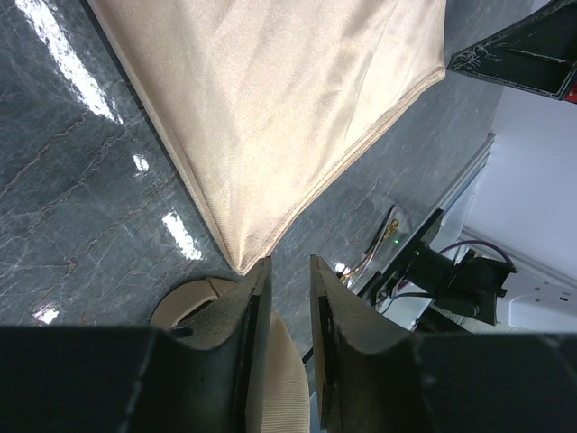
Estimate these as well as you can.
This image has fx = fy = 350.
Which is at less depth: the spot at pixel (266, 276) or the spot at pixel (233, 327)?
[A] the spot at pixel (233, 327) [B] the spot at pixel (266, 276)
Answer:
A
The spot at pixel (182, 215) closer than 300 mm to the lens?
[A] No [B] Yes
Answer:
B
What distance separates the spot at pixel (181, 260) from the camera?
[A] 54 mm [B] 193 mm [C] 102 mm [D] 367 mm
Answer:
B
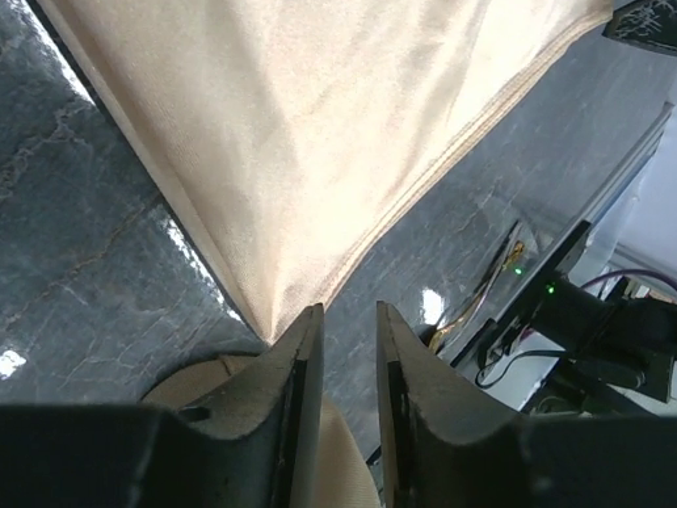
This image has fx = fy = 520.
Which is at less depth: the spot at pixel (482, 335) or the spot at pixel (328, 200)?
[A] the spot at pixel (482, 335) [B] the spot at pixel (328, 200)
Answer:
B
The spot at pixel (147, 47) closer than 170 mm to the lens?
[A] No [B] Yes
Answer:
B
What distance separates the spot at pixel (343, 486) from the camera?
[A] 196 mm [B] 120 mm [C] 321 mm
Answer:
A
